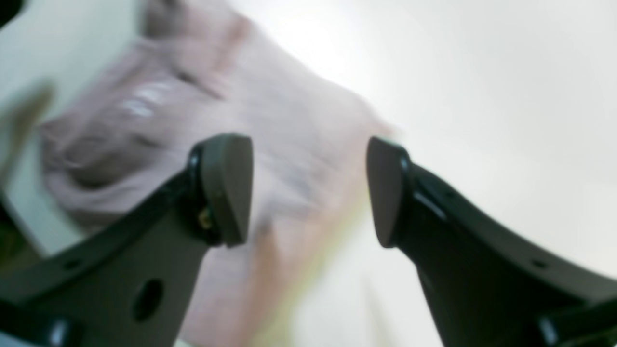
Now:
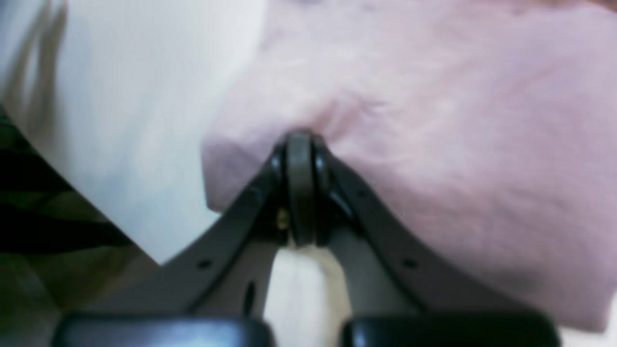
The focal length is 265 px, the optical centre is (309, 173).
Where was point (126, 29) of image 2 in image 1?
[81, 60]
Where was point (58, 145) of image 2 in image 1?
out of view
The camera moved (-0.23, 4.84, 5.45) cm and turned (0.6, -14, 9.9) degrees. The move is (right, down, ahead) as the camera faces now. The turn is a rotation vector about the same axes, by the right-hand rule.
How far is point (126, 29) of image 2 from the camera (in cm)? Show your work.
In image 1: (81, 60)
Lens distortion: small
With the camera's turn undone = (81, 60) rotated by (-0.6, 14, -9.9) degrees = (164, 110)
Disparity in y = 110 - 29 = 81 px
Pixels from centre = 110 - 173 = -63 px
Depth = (focal length × move down - pixels from centre × move ahead) / disparity = (265 × 4.84 - (-63) × 5.45) / 81 = (1282.6 - (-343.35)) / 81 = 1625.95 / 81 = 20.1 cm
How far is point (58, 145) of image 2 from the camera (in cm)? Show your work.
In image 1: out of view, so can't triangulate
Depth ≈ 20.7 cm
